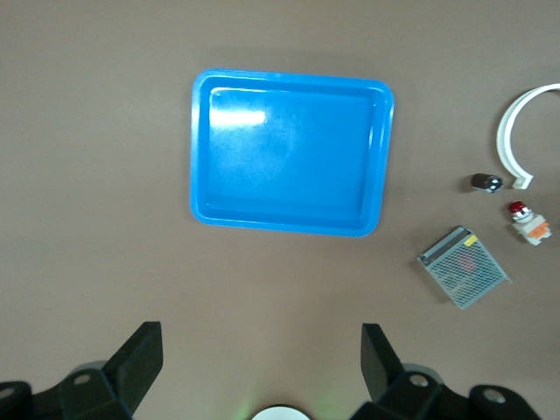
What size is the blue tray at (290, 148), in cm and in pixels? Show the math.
Real size ≈ 33.2 cm
Edges: (192, 145), (385, 160)
Size in the image = sqrt((385 - 192)^2 + (160 - 145)^2) = 194 px
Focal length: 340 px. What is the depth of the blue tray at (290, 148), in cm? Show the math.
Depth = focal length * real size / size in the image = 340 * 33.2 / 194 = 58.2 cm
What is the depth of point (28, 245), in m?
0.656
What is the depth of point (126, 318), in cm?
68.1
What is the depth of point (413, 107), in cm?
58.3
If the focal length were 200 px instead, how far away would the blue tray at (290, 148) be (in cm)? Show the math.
Depth = focal length * real size / size in the image = 200 * 33.2 / 194 = 34.2 cm
